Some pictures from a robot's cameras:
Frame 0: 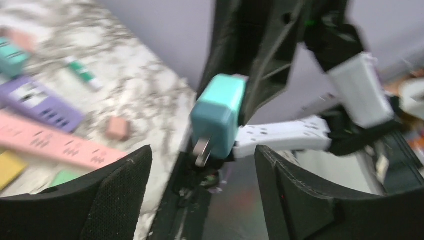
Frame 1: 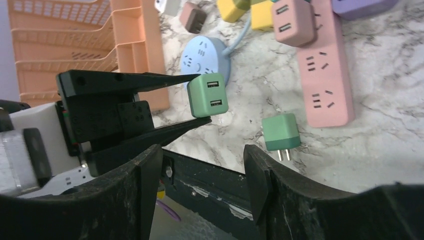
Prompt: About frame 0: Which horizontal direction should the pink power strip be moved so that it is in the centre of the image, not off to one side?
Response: Right

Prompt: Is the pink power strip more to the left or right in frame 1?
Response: Right

